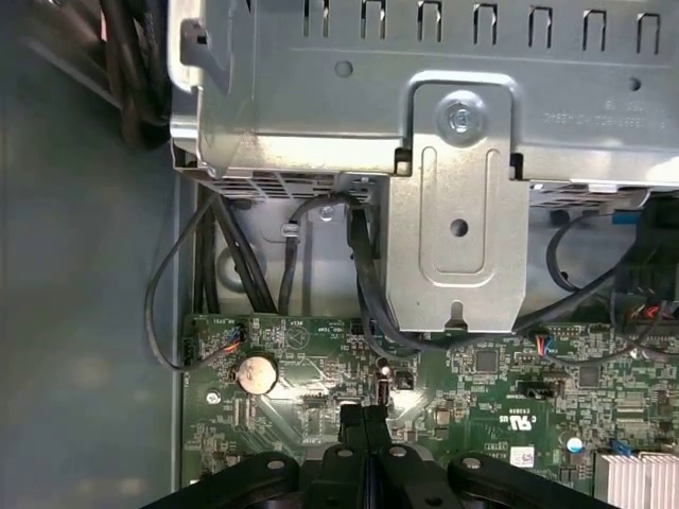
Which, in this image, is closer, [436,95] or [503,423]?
[436,95]

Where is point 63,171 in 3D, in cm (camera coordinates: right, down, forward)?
(-7.9, -2.5, 12.1)

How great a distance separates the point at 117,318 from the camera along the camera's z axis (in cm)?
15.4

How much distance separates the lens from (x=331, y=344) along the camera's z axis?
0.225 m

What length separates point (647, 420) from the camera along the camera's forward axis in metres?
0.231

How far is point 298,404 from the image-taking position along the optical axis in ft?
0.737

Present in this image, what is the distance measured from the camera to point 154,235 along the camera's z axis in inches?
7.33

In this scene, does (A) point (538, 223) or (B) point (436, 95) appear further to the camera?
(A) point (538, 223)

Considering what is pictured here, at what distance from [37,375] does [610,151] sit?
0.192 meters

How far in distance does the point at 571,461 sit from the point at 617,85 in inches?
7.63

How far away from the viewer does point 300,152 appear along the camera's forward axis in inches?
5.59

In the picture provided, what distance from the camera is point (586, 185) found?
0.152m

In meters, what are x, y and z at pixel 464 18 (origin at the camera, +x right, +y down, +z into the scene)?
(0.043, -0.081, 0.140)

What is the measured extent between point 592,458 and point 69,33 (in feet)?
0.986

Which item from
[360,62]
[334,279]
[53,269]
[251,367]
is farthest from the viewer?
[334,279]

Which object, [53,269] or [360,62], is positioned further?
[360,62]

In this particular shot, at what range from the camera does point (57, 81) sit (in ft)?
0.386

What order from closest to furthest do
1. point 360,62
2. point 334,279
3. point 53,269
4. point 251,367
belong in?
point 53,269, point 360,62, point 251,367, point 334,279

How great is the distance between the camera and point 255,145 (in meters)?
0.141

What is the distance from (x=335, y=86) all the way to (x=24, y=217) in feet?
0.322

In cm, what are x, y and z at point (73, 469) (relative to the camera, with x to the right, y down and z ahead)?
(-8.1, 6.4, 12.8)

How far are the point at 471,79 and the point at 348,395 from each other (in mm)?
163

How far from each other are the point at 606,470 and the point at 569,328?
78mm
